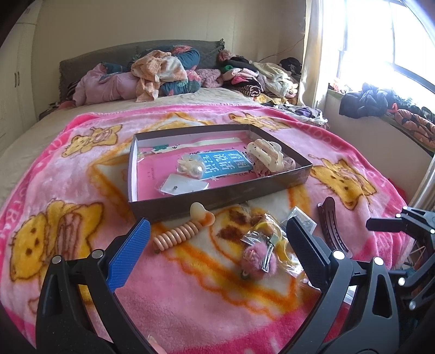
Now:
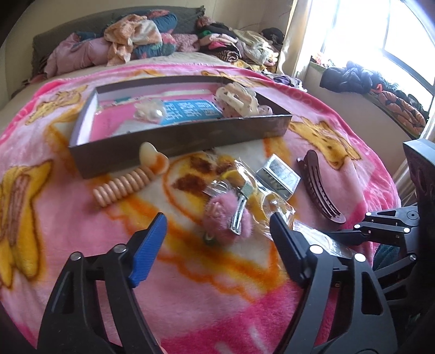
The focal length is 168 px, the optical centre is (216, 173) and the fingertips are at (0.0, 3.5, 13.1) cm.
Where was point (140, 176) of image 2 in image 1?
[192, 228]
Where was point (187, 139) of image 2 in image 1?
[226, 196]
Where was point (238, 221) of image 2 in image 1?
[267, 263]
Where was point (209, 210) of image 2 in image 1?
[247, 256]
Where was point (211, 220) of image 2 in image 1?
[248, 263]
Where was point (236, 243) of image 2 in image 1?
[265, 278]
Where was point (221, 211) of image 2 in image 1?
[255, 256]
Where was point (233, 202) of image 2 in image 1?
[264, 250]
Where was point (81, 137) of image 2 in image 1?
[132, 189]
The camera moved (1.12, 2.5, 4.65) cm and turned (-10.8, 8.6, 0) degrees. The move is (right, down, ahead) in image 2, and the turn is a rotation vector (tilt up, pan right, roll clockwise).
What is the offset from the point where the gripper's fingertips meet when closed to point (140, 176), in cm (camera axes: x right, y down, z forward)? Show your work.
In image 1: (192, 228)
Lens distortion: too large to triangulate
Depth ≈ 13.5 cm
Right of the camera ≈ -6.6 cm
Down from the camera ≈ 0.3 cm
From the fingertips = (right, down, depth) − fingertips = (-6.6, 0.3, 13.5) − (0.0, 3.5, 13.1) = (-6.6, -3.2, 0.4) cm
Would the fingertips close on that exact spot? no
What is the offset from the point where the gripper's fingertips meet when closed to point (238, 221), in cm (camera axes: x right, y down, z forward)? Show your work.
In image 1: (267, 263)
Lens distortion: too large to triangulate
Depth ≈ 11.1 cm
Right of the camera = (x − centre x) × depth / focal length = (238 − 216) × 11.1 / 168 = 1.5 cm
Down from the camera = (y − centre y) × depth / focal length = (221 − 173) × 11.1 / 168 = 3.2 cm
From the fingertips = (right, down, depth) − fingertips = (1.5, 3.2, 11.1) − (0.0, 3.5, 13.1) = (1.5, -0.3, -2.0) cm
Would the fingertips close on that exact spot? yes
